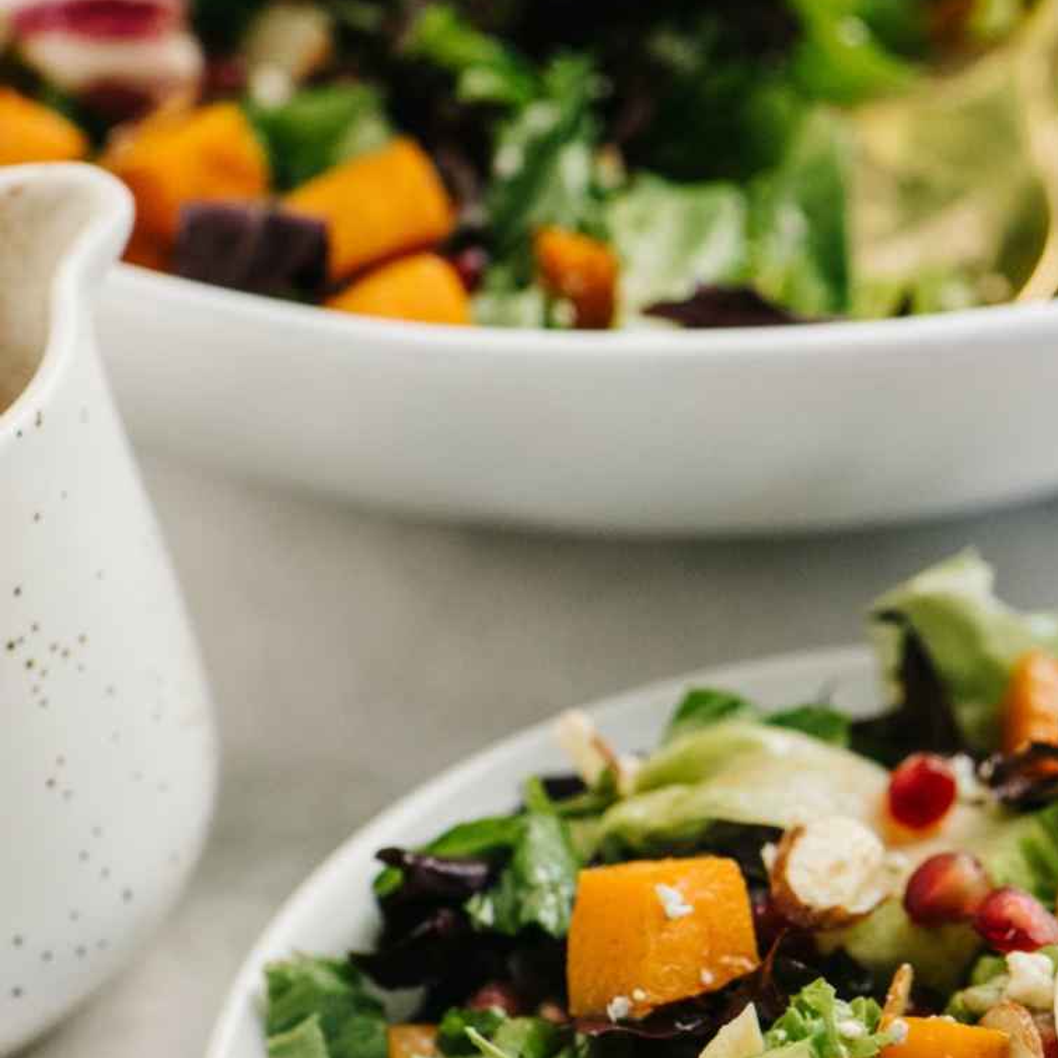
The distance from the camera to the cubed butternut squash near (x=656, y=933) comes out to 0.54 m.
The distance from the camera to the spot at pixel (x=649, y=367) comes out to 0.61 m.
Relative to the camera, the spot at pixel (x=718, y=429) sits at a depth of 0.63 m.
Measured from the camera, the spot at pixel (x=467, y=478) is 0.64 m away.
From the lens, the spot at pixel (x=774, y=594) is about 0.70 m away.
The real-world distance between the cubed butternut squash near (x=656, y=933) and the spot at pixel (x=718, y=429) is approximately 0.12 m.
